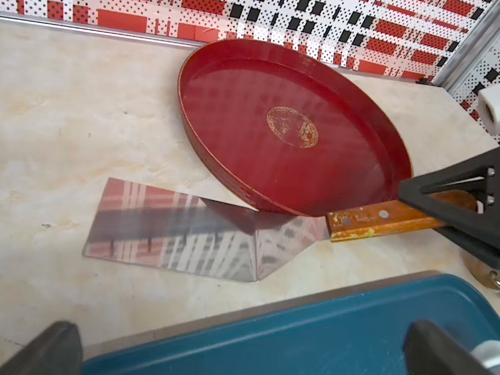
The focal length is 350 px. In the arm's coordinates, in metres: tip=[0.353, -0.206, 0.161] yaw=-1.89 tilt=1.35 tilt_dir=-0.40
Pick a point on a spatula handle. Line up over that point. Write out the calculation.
Spatula handle: pixel (369, 219)
Spot straight below the gripper: below the image
Gap right in the image ≈ 0.142 m
Gap up in the image ≈ 0.140 m
Image right, in the arm's axes = (cos(yaw), sin(yaw)) = (cos(-1.89), sin(-1.89)) = (-0.314, -0.949)
Image up, in the arm's axes = (-sin(yaw), cos(yaw)) = (0.949, -0.314)
Move = gap right × image right + gap up × image up = 0.142 × (-0.314, -0.949) + 0.140 × (0.949, -0.314) = (0.088, -0.179) m
Target = tip + move = (0.353, -0.206) + (0.088, -0.179) = (0.441, -0.385) m
Length of the move = √(0.088² + (-0.179)²) = 0.199 m
Already lined up (within 0.02 m)? 0.199 ≥ 0.02, so no
